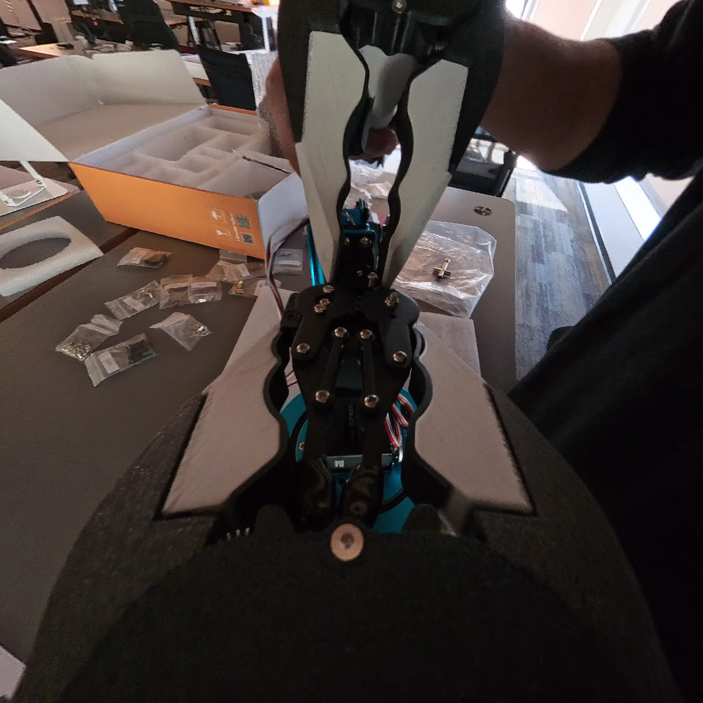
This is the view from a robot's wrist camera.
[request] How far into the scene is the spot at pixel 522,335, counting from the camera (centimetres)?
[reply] About 187.9 cm.
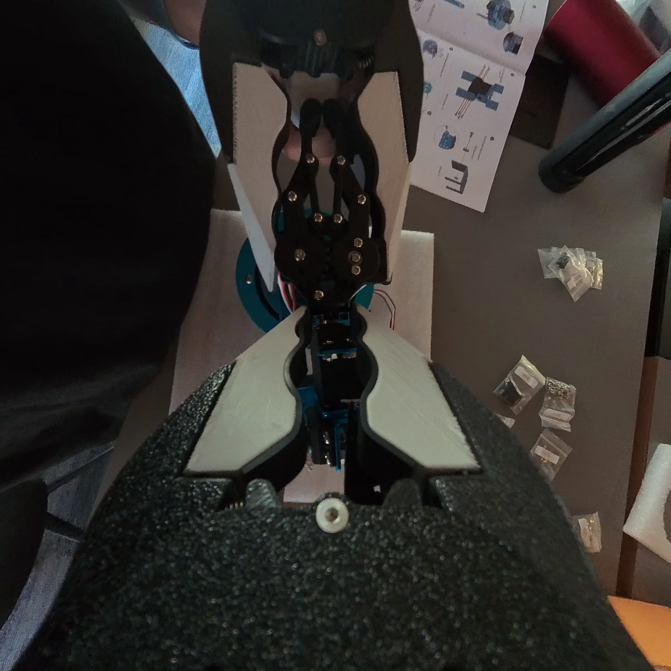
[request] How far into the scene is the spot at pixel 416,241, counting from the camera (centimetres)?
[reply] About 34.5 cm.
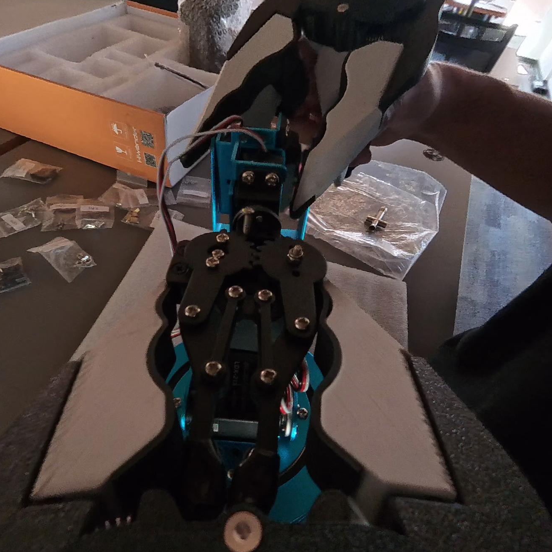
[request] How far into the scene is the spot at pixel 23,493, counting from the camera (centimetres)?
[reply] About 5.2 cm.
